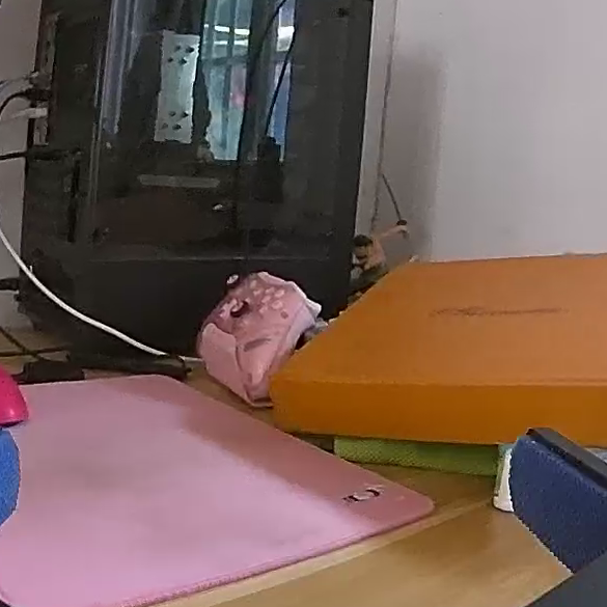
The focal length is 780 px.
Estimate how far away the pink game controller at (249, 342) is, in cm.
69.2
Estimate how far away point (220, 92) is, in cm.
81.6
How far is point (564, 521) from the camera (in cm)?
11.7
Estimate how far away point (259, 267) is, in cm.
85.2
